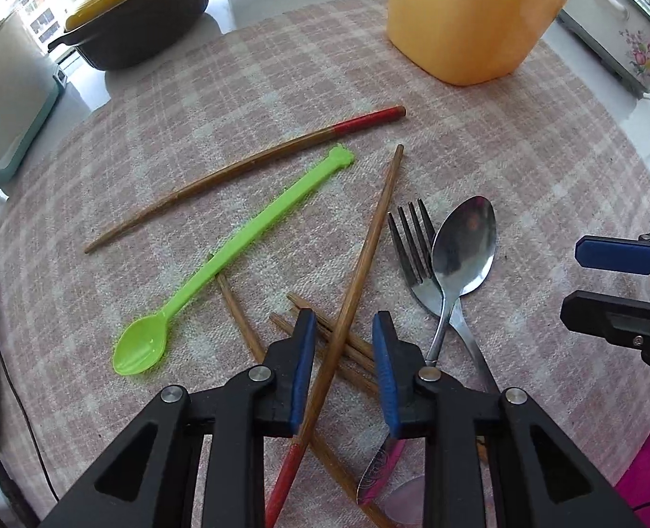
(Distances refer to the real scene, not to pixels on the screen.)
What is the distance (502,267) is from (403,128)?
0.331 ft

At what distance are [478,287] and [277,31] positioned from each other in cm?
24.6

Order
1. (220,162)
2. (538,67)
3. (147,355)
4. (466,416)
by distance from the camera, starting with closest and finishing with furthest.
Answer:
1. (466,416)
2. (147,355)
3. (220,162)
4. (538,67)

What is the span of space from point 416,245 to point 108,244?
182mm

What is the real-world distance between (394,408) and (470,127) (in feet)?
0.578

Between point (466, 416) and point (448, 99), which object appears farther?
point (448, 99)

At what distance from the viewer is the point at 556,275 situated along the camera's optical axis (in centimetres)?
13.7

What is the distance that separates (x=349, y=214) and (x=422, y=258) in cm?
4.4

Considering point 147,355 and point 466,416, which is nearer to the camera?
point 466,416

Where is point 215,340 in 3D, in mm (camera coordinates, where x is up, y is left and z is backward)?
(-38, 54, -133)

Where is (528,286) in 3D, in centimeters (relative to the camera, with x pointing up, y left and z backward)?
(-1.4, -11.6, -13.6)

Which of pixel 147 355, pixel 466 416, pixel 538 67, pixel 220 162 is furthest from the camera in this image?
pixel 538 67

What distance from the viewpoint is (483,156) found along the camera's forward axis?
0.509 feet

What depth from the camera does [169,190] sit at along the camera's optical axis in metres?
0.151

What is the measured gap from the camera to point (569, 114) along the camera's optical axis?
16.9cm

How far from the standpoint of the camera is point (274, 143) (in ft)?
0.514

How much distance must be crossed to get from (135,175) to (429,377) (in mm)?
194

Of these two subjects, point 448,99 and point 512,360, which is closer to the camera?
point 512,360

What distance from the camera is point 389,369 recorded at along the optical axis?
0.270 feet

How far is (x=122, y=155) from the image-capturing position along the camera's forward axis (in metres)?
0.158

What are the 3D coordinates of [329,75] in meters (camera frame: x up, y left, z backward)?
(0.129, -0.001, -0.170)

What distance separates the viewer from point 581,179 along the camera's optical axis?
0.501 feet

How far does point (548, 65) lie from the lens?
18.6 centimetres
